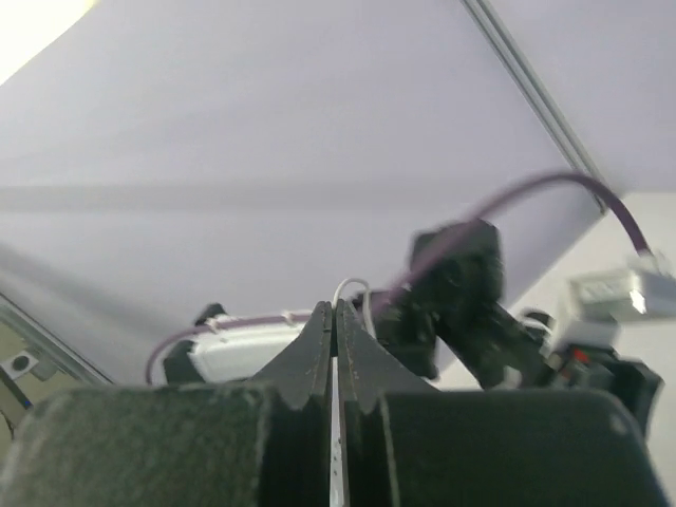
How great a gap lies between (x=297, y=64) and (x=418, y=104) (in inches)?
9.68

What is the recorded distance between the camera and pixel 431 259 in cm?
30.5

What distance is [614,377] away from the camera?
25.9 centimetres

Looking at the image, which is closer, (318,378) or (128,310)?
(318,378)

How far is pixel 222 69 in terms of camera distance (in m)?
0.724

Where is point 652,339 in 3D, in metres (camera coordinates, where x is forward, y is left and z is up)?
(0.582, -0.446, -0.115)

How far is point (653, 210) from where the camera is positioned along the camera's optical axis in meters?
0.781

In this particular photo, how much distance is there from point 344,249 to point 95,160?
1.563 feet

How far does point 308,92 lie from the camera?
2.501 ft

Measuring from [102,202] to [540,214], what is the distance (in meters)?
0.885

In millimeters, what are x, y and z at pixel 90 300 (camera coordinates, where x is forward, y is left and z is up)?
(749, 456, -76)

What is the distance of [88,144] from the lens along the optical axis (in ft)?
2.302

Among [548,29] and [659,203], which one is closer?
[548,29]

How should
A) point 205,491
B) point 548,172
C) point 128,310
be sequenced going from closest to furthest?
1. point 205,491
2. point 128,310
3. point 548,172

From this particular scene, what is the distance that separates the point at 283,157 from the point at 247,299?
0.281 metres

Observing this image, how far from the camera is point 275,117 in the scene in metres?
0.758

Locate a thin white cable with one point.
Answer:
[367, 305]

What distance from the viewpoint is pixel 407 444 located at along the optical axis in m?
0.031
